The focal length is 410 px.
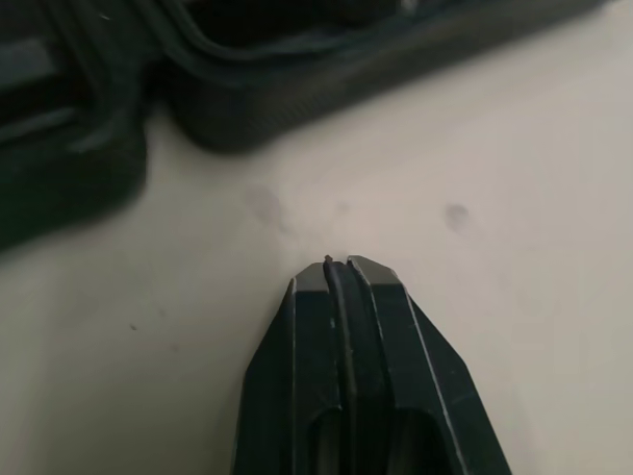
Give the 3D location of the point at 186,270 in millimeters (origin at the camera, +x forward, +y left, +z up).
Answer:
(92, 29, -7)

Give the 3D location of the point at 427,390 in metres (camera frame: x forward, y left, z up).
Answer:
(0.059, -0.016, -0.022)

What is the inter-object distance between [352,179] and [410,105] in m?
0.04

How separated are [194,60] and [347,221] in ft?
0.17

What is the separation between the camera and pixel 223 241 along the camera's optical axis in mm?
97

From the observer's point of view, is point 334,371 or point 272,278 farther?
point 272,278

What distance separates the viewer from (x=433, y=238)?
110 millimetres

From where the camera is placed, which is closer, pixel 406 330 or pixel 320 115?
pixel 406 330

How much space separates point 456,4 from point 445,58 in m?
0.02

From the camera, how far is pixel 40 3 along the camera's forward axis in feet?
0.29

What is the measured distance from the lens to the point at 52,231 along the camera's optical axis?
0.287 feet

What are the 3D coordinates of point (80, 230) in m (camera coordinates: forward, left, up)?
(0.090, 0.053, 0.002)

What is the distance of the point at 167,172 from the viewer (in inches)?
3.94

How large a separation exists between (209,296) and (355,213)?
0.04 metres

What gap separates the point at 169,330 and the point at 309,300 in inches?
1.37

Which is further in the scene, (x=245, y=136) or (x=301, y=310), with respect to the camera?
(x=245, y=136)

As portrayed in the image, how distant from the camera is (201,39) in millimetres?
84

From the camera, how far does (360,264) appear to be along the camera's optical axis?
88mm

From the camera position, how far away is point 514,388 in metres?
0.10

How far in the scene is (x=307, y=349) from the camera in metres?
0.06

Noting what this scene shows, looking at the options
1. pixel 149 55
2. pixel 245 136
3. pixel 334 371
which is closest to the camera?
pixel 334 371

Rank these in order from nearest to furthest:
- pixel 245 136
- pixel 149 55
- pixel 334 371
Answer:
pixel 334 371
pixel 149 55
pixel 245 136

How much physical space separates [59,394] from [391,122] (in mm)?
106
